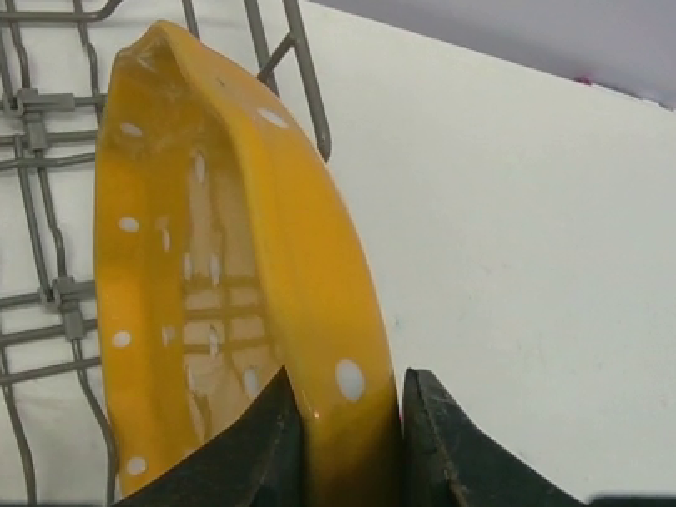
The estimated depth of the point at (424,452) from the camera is 9.6cm.
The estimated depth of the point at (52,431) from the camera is 29.5cm.
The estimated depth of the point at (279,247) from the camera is 12.6cm.
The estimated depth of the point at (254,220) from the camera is 12.9cm.
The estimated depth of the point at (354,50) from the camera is 40.4cm.
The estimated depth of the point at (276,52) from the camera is 37.1cm.
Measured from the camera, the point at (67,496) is 29.1cm away.
